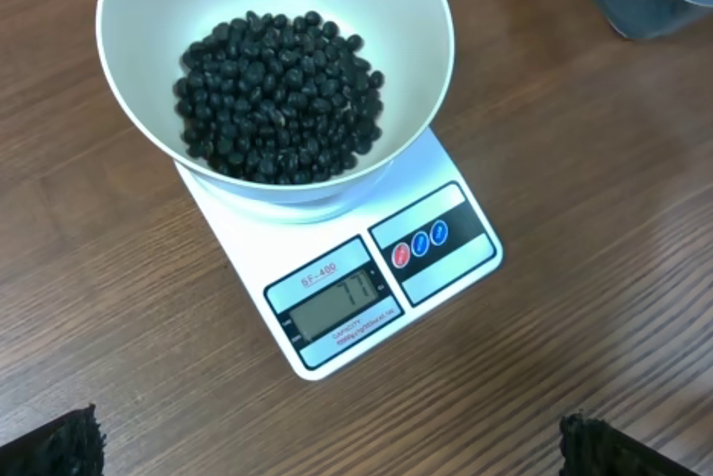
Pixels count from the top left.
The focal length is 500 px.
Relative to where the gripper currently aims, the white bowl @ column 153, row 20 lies 9.9 cm left and 7.4 cm up.
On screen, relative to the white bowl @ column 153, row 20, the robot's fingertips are lower.
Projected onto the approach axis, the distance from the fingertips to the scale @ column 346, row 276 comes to 19.1 cm.
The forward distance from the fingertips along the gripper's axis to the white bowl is 21.7 cm.
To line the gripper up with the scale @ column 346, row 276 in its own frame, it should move 0.3 cm right and 6.3 cm down.
